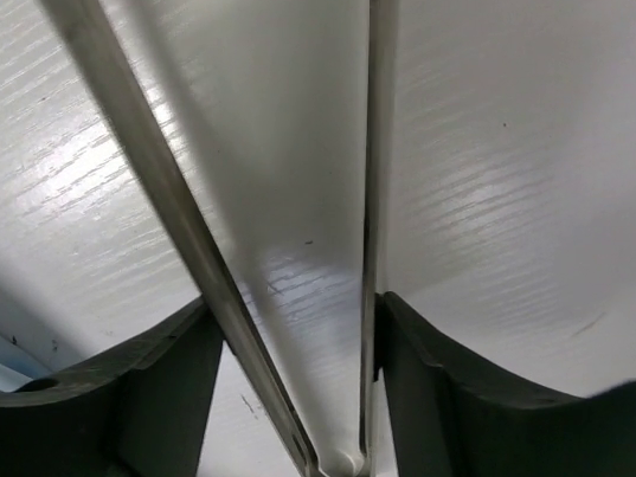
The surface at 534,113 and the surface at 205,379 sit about 4.5 inches from each other.
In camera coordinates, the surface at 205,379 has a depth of 5.0 inches.
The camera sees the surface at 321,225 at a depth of 5.3 inches.
